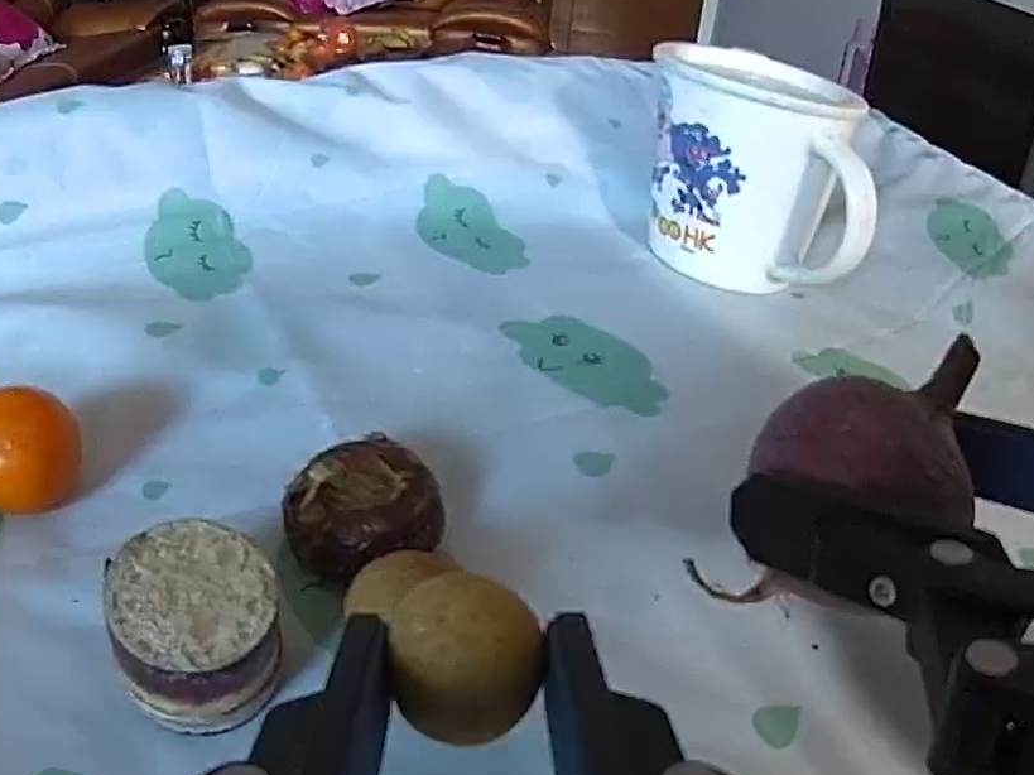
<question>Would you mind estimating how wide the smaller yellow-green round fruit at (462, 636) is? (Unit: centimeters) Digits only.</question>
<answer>2.2</answer>
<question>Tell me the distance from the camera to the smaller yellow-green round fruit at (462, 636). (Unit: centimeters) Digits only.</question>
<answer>10.8</answer>
